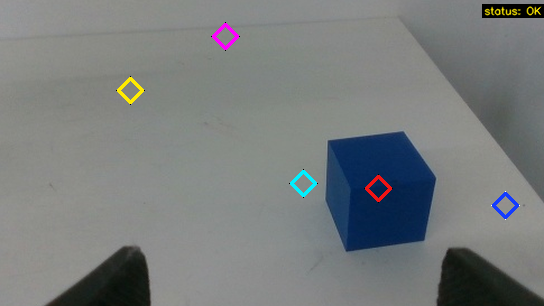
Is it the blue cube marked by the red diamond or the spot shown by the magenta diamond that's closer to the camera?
the blue cube marked by the red diamond
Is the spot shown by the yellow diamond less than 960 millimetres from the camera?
yes
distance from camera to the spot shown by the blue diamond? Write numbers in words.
three hundred forty-seven millimetres
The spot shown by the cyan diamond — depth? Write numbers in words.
three hundred seventy-one millimetres
